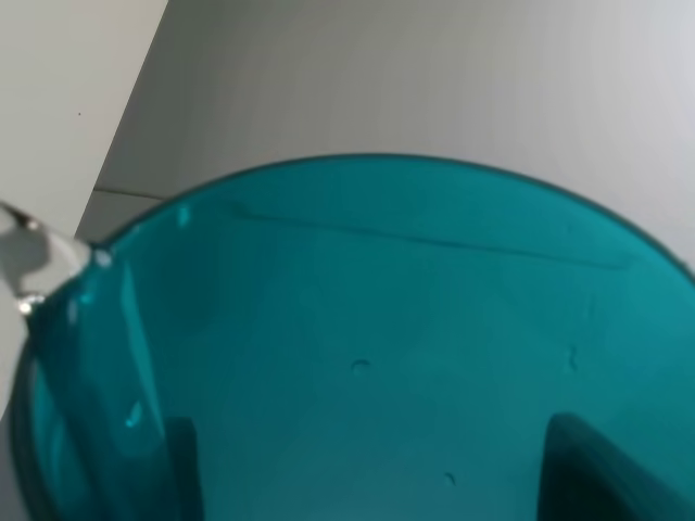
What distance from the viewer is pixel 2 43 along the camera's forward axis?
0.994ft

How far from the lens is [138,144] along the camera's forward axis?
543 mm

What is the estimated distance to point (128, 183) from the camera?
53.1 cm
